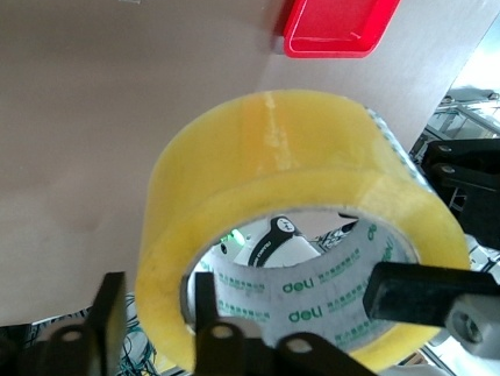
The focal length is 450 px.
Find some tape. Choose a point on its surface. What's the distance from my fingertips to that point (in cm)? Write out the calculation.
Where the fingertips would meet: at (161, 298), depth ≈ 16.4 cm
Tape: at (287, 154), depth ≈ 12.2 cm
Forward = object depth − fingertip depth = 12.2 − 16.4 = -4.2 cm
Right of the fingertips ≈ 3.7 cm
Down from the fingertips ≈ -5.5 cm
Distance = √(forward² + right² + down²) = √((-4.2)² + 3.7² + (-5.5)²) = 7.8 cm
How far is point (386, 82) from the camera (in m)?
1.07
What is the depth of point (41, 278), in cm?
77.9
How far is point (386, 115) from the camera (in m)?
1.17
